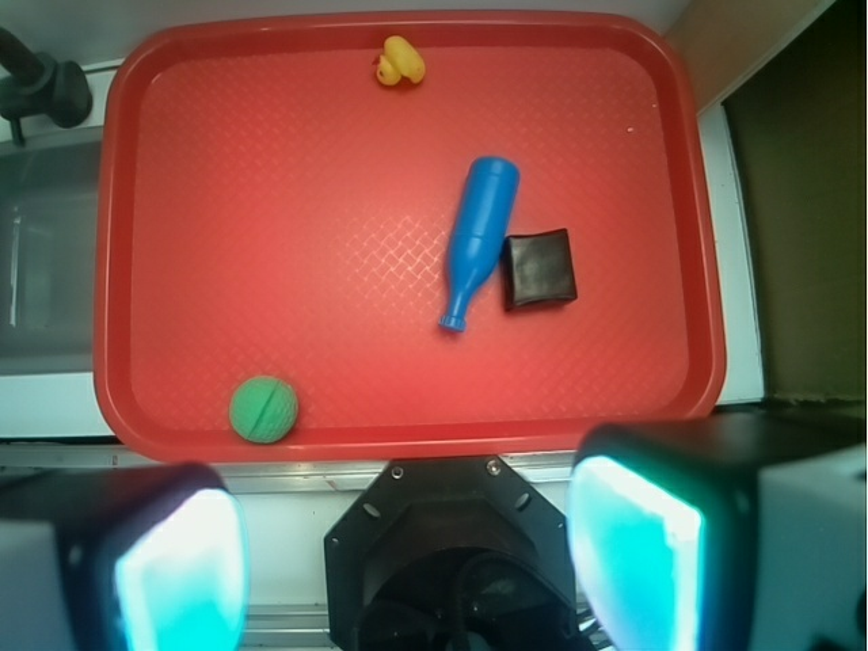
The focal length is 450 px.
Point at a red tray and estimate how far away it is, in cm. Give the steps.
Pixel: (271, 204)
Opposite edges: (98, 242), (709, 229)
Size in pixels = √((709 - 98)² + (242 - 229)²) = 611 px
Real size ≈ 40.5 cm
Depth = focal length · real size / size in pixels = 450 · 40.5 / 611 = 29.8 cm
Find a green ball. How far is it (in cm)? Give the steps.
Pixel: (263, 408)
Opposite edges: (229, 410), (297, 410)
Size in pixels = 297 - 229 = 68 px
Real size ≈ 3.8 cm
Depth = focal length · real size / size in pixels = 450 · 3.8 / 68 = 25.1 cm
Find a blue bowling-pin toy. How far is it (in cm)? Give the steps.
Pixel: (476, 236)
Opposite edges: (452, 329), (499, 158)
Size in pixels = √((499 - 452)² + (329 - 158)²) = 177 px
Real size ≈ 11.4 cm
Depth = focal length · real size / size in pixels = 450 · 11.4 / 177 = 29.0 cm
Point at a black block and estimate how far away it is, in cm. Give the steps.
Pixel: (540, 270)
Opposite edges: (504, 273), (573, 264)
Size in pixels = √((573 - 504)² + (273 - 264)²) = 70 px
Real size ≈ 4.4 cm
Depth = focal length · real size / size in pixels = 450 · 4.4 / 70 = 28.3 cm
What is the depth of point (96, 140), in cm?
30.8
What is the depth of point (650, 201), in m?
0.302
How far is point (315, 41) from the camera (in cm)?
30.5
